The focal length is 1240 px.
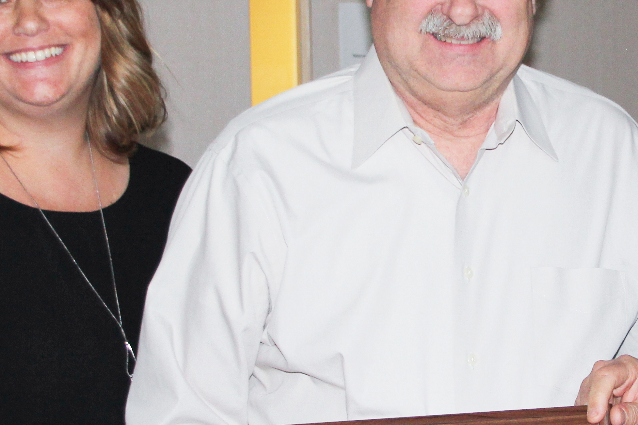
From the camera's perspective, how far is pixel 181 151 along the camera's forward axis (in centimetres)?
304

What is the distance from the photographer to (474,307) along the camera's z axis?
198 cm

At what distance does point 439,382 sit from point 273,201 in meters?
0.39

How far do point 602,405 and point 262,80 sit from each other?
1759 millimetres

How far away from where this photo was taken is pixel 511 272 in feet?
6.55

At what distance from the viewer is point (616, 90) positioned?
408 centimetres

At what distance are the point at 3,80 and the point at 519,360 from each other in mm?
958

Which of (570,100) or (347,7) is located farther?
(347,7)

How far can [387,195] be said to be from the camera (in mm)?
2000

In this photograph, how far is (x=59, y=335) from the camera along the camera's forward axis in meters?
2.03

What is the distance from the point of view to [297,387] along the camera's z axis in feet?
6.59

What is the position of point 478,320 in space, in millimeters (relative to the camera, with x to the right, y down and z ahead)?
(256, 173, 1973)

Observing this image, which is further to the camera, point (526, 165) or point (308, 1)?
point (308, 1)

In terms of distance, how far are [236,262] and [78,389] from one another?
0.33 metres

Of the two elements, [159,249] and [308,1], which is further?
[308,1]

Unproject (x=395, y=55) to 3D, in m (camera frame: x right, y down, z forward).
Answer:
(0.12, -0.25, 2.01)

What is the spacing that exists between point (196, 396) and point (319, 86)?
570mm

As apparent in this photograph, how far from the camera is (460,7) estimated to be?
6.35 feet

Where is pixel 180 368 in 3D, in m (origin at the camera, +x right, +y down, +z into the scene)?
(-0.21, 0.24, 1.93)

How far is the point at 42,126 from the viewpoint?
7.14ft

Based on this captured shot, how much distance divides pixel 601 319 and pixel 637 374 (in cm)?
19
